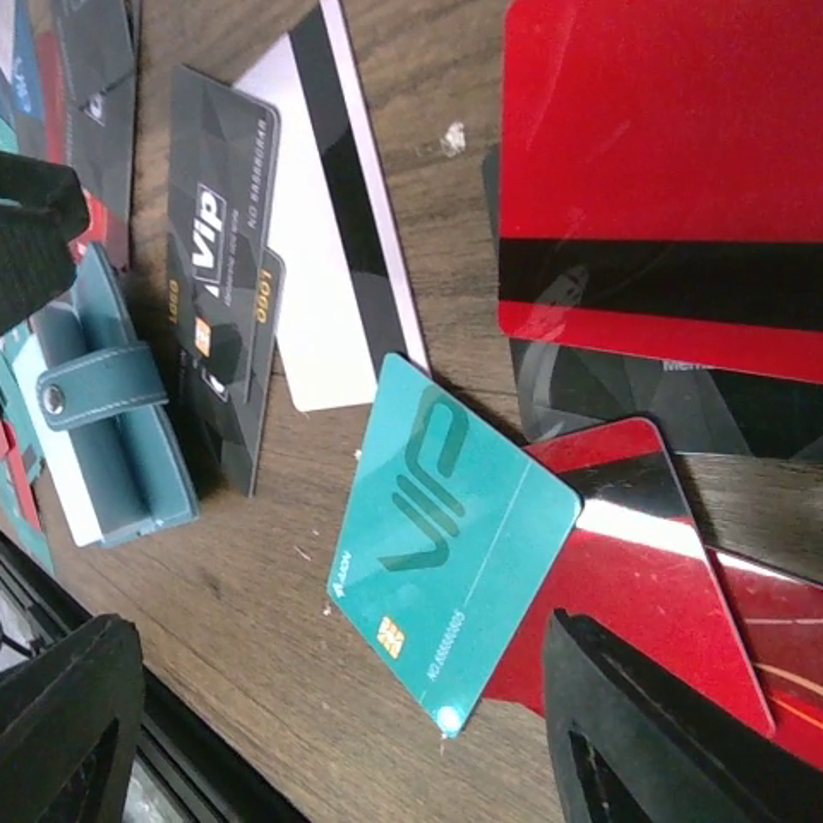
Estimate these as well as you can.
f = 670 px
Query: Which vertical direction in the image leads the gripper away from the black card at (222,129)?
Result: Down
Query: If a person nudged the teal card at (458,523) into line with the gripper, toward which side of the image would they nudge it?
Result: Left
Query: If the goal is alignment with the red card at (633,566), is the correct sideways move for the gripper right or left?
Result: Right
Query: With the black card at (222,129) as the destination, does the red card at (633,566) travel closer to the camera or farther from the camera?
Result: Farther
